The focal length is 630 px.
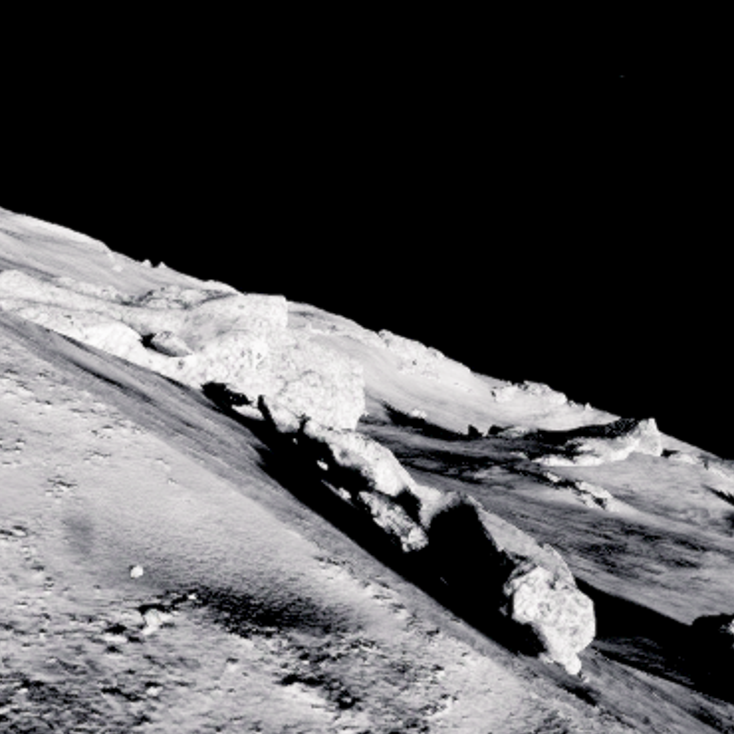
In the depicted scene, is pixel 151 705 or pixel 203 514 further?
pixel 203 514

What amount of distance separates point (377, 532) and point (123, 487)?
12.3ft

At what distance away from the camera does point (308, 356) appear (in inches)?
412

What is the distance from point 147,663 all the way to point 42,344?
3.48m

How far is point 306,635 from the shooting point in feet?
9.50

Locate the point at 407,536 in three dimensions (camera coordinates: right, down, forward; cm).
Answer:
(27, 105, 422)

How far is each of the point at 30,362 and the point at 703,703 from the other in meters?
9.65

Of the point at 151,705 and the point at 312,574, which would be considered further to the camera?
the point at 312,574

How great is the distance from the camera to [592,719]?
3517 millimetres

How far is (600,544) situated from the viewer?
140 ft

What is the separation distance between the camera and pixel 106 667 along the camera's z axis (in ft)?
7.58

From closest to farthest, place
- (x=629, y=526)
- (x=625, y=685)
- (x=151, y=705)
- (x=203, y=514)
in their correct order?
(x=151, y=705) < (x=203, y=514) < (x=625, y=685) < (x=629, y=526)

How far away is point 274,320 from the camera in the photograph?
10.4 m

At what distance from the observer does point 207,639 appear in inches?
103

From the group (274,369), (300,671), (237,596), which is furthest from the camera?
(274,369)

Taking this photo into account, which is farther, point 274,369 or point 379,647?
point 274,369

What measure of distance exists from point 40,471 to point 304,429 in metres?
3.84

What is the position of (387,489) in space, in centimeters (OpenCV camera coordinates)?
(23, 120, 671)

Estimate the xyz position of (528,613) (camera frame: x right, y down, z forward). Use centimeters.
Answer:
(85, 126, 347)

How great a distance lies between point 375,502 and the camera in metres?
4.46

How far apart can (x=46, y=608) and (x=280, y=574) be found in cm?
107

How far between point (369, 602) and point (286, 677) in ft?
2.55

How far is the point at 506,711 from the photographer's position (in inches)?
119
